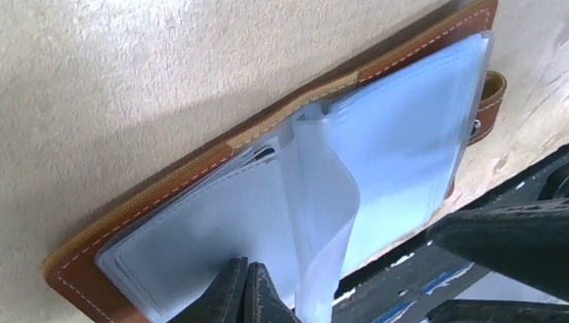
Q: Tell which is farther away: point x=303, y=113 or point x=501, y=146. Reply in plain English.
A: Probably point x=501, y=146.
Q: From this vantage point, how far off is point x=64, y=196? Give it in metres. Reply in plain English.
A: Point x=64, y=196 sits about 0.102 meters away.
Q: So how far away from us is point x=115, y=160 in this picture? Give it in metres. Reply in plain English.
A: It's 0.105 meters away.
